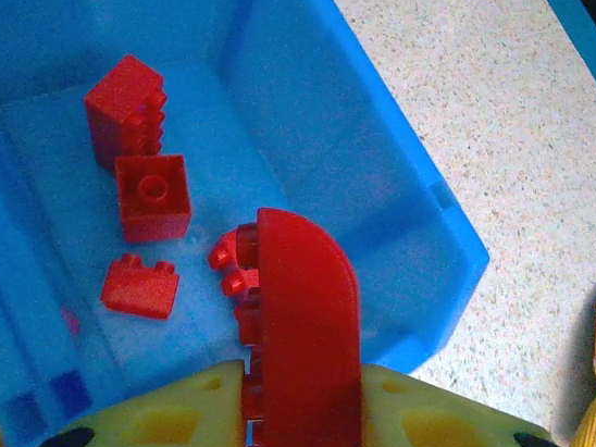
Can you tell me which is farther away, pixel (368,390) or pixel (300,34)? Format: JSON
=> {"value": "pixel (300,34)"}
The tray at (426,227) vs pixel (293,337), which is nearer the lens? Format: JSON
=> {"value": "pixel (293,337)"}
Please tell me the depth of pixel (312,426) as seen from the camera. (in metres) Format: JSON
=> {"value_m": 0.082}
